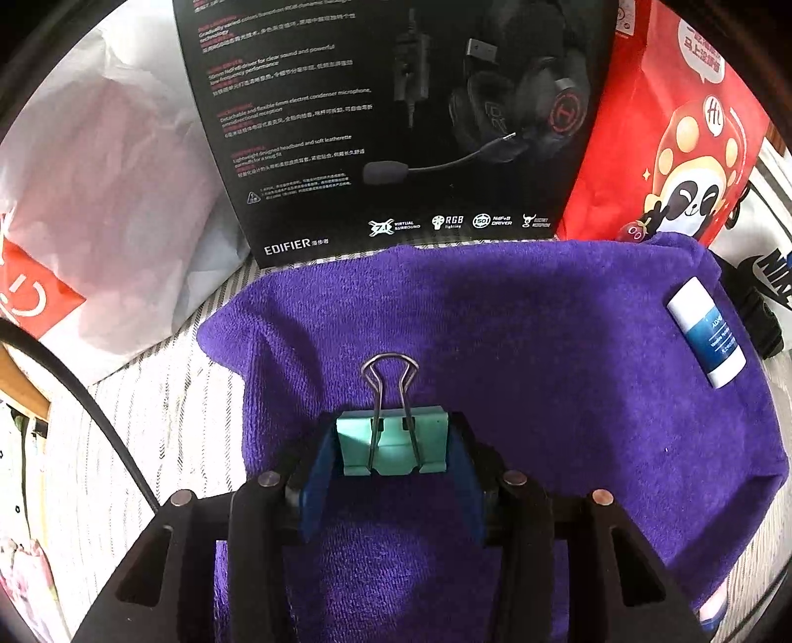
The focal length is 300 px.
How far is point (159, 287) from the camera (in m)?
0.125
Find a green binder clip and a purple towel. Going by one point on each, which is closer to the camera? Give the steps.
Green binder clip: pixel (402, 440), depth ≈ 10.7 cm
Purple towel: pixel (568, 365), depth ≈ 13.7 cm
Comparison: 10.7 < 13.7
Closer to the camera: green binder clip
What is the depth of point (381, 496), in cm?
11.0
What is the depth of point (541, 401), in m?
0.129
